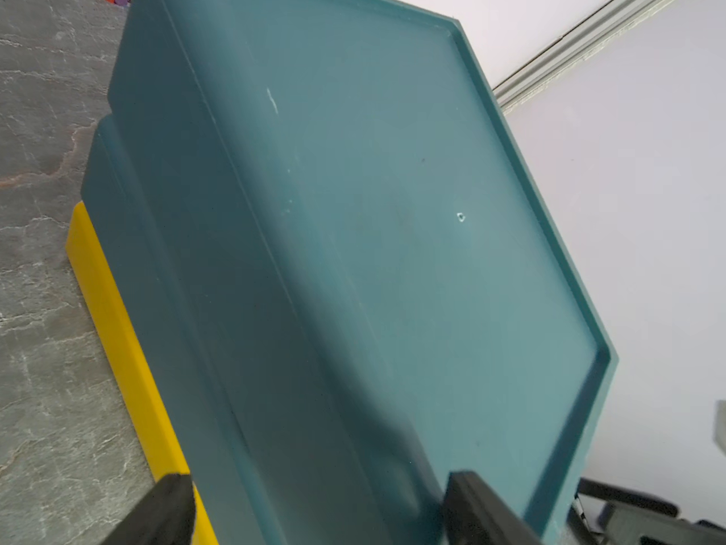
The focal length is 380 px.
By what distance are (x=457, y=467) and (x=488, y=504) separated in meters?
0.041

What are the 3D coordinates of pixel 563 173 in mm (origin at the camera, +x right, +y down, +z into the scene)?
(331, -156, 703)

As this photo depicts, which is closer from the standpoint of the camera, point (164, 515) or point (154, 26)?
point (164, 515)

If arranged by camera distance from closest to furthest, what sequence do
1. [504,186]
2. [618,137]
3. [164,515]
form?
[164,515] → [504,186] → [618,137]

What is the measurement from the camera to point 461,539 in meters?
0.082

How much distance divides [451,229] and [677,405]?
0.659 metres

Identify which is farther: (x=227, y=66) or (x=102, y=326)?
(x=102, y=326)

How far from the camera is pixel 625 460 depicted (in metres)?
0.674

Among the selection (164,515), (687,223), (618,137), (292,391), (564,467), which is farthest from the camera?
(618,137)

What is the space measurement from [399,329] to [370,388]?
3.4 cm

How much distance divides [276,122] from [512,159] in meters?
0.167

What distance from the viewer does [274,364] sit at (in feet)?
0.325

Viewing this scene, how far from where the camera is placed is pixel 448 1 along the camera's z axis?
521mm

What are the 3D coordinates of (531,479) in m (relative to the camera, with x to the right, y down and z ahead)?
(0.059, 0.070, 0.148)

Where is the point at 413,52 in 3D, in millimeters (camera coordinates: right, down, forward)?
(21, -92, 177)

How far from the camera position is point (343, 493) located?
0.308 feet

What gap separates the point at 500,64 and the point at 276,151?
0.724 meters

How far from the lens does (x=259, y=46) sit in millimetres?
111

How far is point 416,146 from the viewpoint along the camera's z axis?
15.7cm

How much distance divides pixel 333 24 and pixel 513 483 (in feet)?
0.540

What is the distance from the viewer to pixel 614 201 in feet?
2.170

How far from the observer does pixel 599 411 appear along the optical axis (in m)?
0.200

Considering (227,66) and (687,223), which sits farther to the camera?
(687,223)
